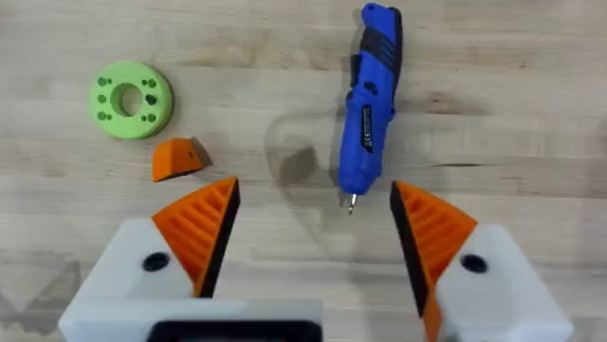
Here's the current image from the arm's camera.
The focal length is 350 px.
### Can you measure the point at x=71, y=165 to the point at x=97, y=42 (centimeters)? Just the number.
15.1

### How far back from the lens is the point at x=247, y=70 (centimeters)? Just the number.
40.7

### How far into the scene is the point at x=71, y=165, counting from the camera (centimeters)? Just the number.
42.0

